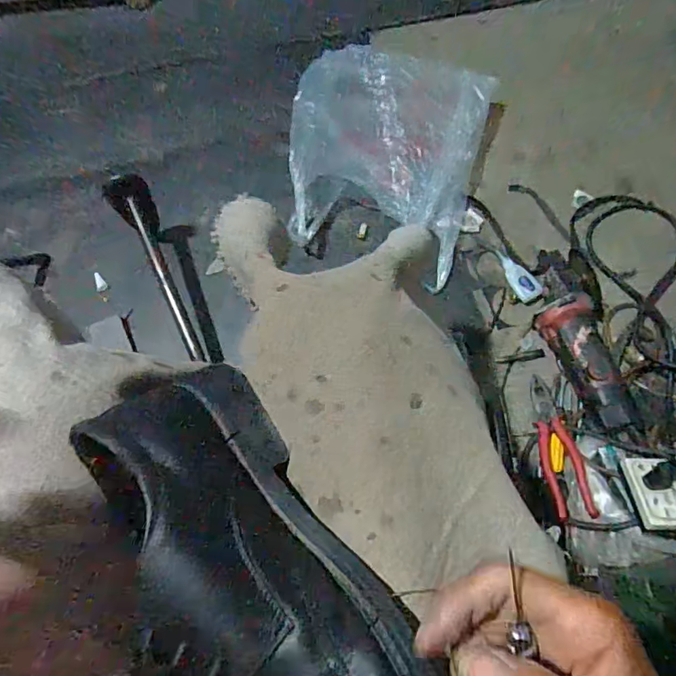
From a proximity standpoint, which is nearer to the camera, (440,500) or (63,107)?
(440,500)

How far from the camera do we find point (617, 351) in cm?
69.9

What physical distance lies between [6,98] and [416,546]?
30.99 inches

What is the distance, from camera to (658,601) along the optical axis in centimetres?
56.5

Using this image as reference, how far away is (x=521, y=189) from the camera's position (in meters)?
0.794

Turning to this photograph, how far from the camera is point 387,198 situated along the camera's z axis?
752mm

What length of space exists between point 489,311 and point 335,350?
20.45 inches

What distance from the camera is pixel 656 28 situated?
2.229 feet

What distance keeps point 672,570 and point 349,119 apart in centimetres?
70.2

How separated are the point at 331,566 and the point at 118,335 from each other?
0.552 meters

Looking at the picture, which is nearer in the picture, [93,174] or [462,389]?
[462,389]

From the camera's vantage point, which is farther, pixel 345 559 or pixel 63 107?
pixel 63 107

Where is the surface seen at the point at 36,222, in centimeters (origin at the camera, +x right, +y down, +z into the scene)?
(-42.8, -16.5, 72.1)

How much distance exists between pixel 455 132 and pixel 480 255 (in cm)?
18.2

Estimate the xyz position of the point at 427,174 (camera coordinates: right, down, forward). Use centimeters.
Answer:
(13.1, -23.9, 74.0)

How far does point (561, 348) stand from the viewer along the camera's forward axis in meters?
0.675

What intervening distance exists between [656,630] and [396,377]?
0.532 meters

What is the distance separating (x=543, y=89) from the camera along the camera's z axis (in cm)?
76.1

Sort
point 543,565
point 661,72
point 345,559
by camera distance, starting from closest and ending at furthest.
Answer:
point 345,559, point 543,565, point 661,72

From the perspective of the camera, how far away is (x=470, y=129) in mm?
741

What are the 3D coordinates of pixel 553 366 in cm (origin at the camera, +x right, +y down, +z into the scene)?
(29.3, 3.8, 69.1)

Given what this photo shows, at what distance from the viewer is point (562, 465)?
0.651 m

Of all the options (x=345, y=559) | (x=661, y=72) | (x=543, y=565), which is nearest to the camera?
(x=345, y=559)
